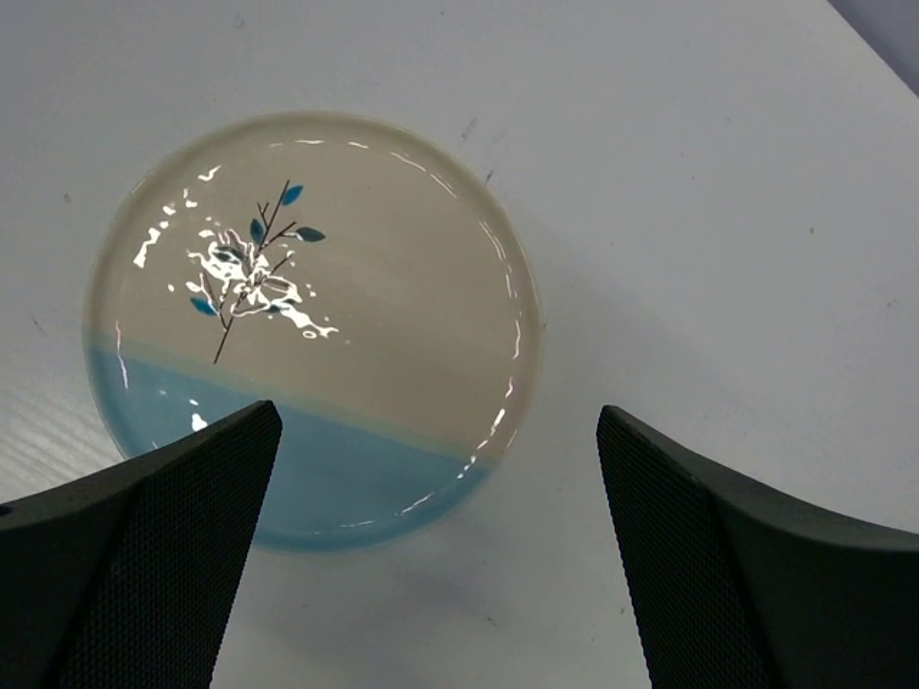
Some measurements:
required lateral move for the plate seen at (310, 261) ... Left
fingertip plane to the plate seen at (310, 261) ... 0.12 meters
